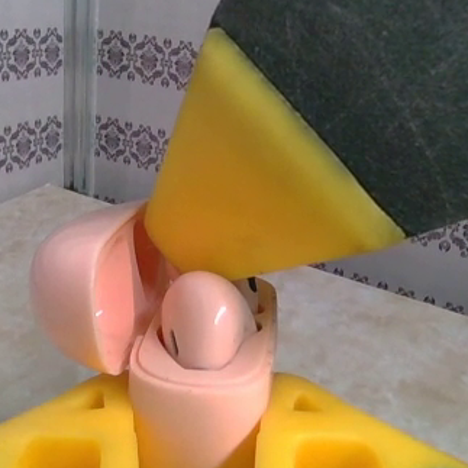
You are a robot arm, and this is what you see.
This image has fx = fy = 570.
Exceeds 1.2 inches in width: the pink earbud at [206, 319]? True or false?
False.
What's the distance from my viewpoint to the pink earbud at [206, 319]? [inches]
About 3.2 inches.
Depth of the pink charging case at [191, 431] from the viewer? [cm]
About 7.9 centimetres.
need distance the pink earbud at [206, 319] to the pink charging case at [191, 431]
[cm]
About 1.5 centimetres.
